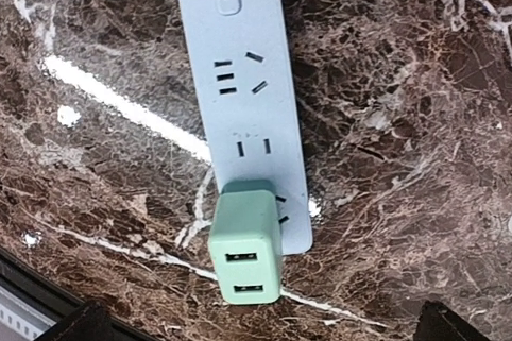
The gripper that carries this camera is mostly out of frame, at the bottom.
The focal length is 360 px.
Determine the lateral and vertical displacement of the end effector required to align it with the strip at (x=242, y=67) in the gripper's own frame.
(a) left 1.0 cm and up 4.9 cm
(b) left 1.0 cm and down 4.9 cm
a
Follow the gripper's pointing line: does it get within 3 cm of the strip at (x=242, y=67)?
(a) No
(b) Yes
a
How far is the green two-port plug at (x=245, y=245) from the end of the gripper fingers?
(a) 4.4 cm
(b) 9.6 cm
a
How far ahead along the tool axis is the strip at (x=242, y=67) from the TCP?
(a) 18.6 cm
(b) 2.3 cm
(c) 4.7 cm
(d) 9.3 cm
d
